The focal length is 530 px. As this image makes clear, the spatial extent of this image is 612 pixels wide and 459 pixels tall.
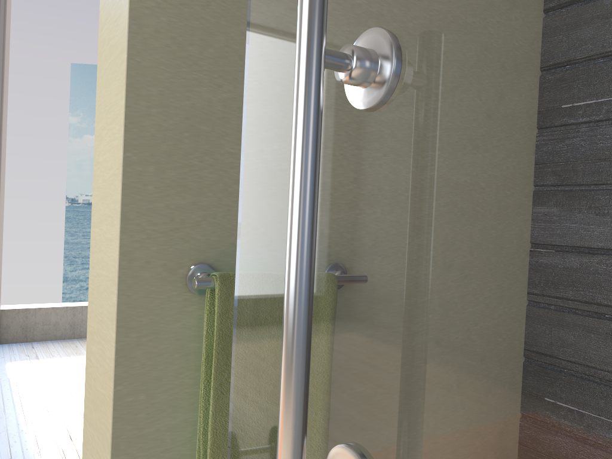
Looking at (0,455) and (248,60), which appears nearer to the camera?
(248,60)

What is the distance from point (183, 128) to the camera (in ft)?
2.43

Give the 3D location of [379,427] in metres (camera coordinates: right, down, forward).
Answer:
(0.04, 0.11, 0.29)

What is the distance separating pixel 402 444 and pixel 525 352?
0.09 metres

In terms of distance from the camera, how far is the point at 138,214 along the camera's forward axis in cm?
71

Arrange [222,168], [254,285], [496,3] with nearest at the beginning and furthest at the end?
[496,3]
[254,285]
[222,168]

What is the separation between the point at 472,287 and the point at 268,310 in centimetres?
20

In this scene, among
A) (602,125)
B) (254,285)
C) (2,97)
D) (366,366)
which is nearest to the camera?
(602,125)

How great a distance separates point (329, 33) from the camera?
1.13 ft

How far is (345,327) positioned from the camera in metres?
0.32

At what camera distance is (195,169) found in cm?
75

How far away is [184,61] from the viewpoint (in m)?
0.74

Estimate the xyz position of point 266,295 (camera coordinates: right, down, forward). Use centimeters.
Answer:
(-3, 5, 40)

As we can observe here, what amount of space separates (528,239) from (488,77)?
0.25 feet

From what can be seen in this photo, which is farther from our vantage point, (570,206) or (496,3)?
(496,3)

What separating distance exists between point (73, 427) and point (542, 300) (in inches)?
108

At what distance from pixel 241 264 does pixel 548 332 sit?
0.28 metres

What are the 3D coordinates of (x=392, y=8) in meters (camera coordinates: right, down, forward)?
(0.05, -0.12, 0.29)

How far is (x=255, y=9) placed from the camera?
0.44 metres

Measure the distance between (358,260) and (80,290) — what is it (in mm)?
35508

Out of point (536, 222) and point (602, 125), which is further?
point (536, 222)

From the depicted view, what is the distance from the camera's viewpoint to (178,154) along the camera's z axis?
0.74 m

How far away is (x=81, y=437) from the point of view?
2.41m
